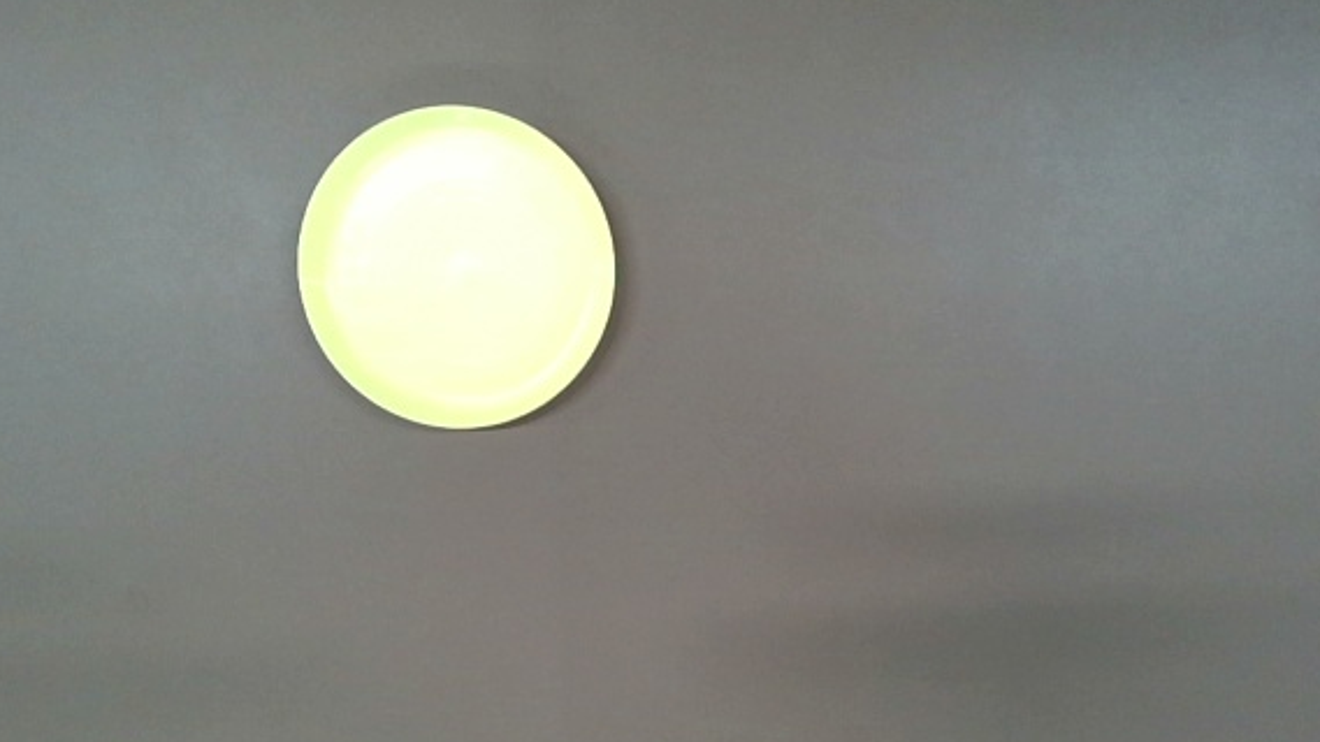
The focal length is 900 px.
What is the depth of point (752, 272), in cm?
53.8
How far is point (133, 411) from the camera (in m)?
0.550
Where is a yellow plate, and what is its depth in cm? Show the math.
Location: (458, 267)
Endpoints: (457, 107), (457, 427)
Size in the image = 427 - 107 = 320 px
Real size ≈ 18.3 cm
Depth = focal length · real size / size in the image = 900 · 18.3 / 320 = 51.5 cm
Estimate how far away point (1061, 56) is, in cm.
51.9
